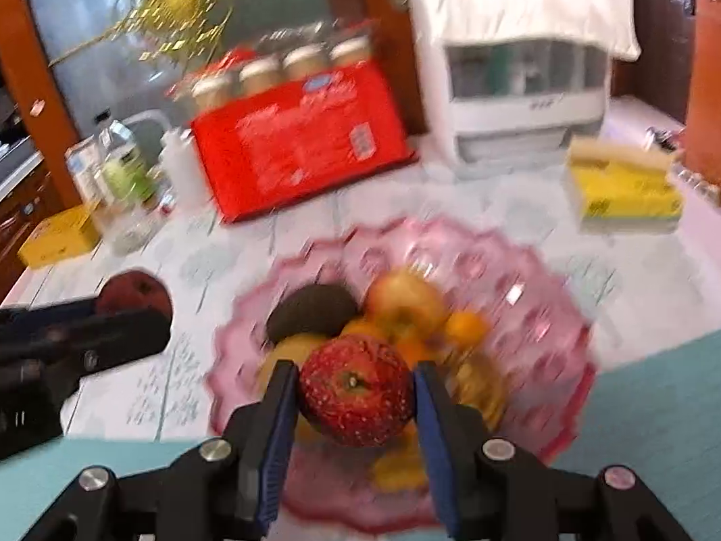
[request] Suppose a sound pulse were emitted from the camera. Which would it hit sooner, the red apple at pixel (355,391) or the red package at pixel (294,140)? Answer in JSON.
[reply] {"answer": "the red apple"}
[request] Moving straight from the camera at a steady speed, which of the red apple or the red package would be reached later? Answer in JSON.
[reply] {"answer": "the red package"}
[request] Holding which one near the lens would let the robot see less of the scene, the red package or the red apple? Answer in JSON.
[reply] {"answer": "the red package"}
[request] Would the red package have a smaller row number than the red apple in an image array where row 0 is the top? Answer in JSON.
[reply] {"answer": "yes"}
